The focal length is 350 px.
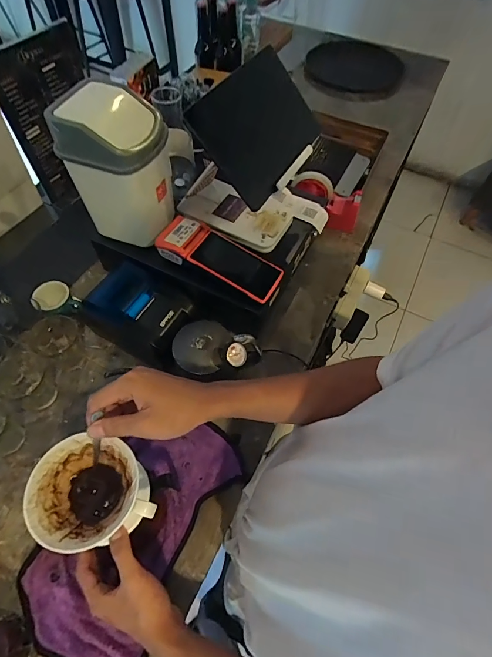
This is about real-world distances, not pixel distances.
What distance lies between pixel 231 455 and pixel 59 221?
70.2 cm

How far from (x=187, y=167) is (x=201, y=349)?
0.407 m

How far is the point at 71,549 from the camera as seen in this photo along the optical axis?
34.4 cm

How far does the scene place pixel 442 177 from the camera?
238.8cm

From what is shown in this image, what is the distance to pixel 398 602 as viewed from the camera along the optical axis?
195mm

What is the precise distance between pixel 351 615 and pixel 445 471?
113 millimetres

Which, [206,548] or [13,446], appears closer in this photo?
[206,548]

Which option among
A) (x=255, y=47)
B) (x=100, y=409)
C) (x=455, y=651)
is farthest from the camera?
(x=255, y=47)

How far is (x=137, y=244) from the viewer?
25.70 inches

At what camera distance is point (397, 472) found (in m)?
0.233

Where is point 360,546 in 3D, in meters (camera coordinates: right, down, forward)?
(0.076, 0.145, 0.234)

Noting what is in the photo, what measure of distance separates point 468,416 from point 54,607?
1.804 ft

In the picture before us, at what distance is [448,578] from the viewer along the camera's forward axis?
178mm

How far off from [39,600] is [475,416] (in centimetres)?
57.1

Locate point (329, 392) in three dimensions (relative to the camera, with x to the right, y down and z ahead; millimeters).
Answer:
(94, 72, 399)

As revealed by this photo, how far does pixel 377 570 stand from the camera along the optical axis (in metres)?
0.215

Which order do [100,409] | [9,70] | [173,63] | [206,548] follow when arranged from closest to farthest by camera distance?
[100,409]
[206,548]
[9,70]
[173,63]

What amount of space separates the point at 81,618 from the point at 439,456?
49.7 cm

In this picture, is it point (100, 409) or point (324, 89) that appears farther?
point (324, 89)

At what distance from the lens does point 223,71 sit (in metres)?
0.944

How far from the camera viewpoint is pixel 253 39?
1041mm

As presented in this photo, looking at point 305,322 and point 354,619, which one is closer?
point 354,619

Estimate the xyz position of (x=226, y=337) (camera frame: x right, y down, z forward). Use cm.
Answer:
(-2.8, 1.4, 52.6)
